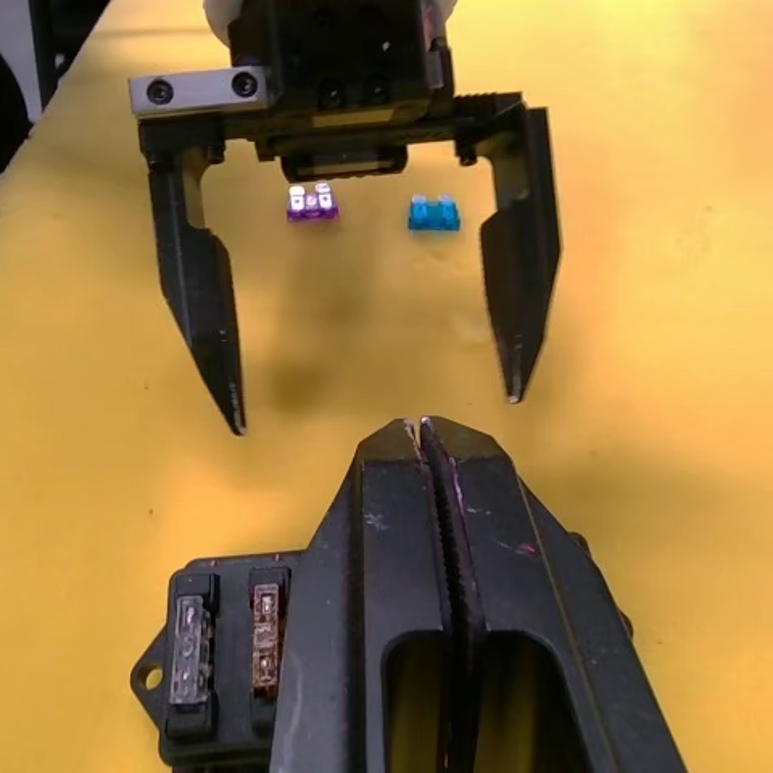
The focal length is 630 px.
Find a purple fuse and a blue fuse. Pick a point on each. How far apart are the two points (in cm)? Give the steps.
Purple fuse: pixel (306, 205), depth: about 22.8 cm
Blue fuse: pixel (429, 216), depth: about 22.3 cm
Gap in the image plane: about 4.4 cm
Depth gap = 22.8 - 22.3 = 0.5 cm
Straight-line distance = sqrt(gap in the image plane^2 + depth gap^2) = sqrt(4.4^2 + 0.5^2) = 4.4 cm
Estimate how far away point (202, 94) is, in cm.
14.2
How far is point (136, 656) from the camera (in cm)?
14.7
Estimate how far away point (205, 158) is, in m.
0.155
